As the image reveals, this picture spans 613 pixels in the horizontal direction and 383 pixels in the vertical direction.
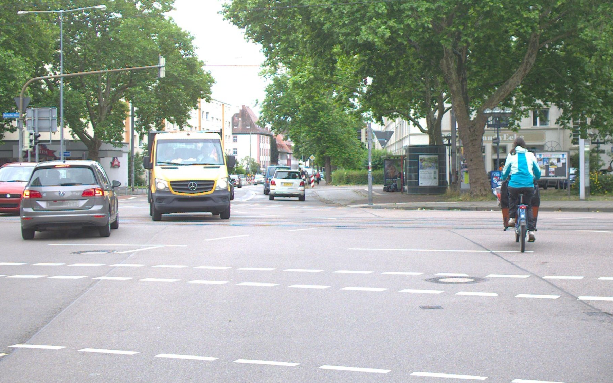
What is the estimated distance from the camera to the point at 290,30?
170ft

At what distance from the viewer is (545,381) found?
325 inches

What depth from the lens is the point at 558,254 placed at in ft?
59.2

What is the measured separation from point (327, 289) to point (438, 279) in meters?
1.70

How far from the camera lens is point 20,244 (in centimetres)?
2244

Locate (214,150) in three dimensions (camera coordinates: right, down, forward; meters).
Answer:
(-2.43, -1.07, 30.69)

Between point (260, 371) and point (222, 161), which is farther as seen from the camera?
point (222, 161)

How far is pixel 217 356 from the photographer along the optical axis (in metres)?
9.39

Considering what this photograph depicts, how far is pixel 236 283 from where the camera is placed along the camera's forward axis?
47.8 ft

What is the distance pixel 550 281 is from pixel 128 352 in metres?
6.74

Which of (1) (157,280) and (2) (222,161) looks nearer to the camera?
(1) (157,280)

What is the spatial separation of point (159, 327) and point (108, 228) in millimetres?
12778

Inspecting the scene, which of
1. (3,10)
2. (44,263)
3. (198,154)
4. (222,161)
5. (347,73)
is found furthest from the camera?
(347,73)

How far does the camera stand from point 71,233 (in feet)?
82.9

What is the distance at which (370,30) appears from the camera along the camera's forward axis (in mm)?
46254

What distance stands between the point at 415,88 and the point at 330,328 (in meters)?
65.2

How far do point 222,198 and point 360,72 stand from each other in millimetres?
38938

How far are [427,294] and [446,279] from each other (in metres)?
1.58

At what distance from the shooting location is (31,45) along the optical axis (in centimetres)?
7003

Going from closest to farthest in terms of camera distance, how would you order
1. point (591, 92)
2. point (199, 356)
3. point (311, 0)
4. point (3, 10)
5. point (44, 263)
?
point (199, 356), point (44, 263), point (311, 0), point (591, 92), point (3, 10)

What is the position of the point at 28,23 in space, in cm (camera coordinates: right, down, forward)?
(-1644, -989, 6887)

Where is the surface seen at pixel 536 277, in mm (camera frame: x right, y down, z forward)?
(2961, 1097, 14990)

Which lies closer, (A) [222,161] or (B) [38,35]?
(A) [222,161]
